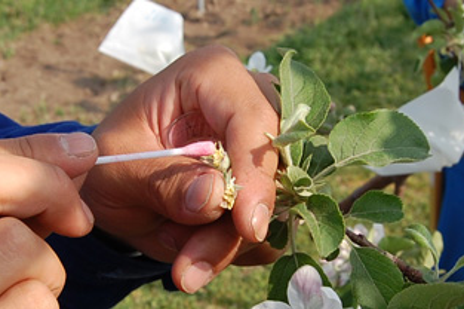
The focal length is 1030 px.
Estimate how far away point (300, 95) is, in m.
0.42
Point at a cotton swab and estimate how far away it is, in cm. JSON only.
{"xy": [163, 153], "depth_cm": 43.1}
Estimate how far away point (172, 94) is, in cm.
48.0
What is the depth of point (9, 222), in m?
0.38
